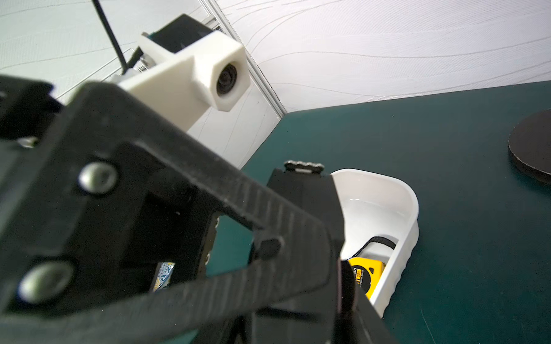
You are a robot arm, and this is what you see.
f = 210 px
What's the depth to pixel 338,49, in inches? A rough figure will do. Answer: Its depth is about 20 in.
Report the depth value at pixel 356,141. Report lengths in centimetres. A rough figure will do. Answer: 49 cm from the camera.
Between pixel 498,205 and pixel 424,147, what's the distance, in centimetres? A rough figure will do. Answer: Close to 15 cm.
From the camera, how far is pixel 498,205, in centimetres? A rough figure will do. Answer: It's about 25 cm away.
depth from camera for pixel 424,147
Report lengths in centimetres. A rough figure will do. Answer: It's roughly 37 cm from the lens.
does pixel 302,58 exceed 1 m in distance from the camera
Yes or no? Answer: No
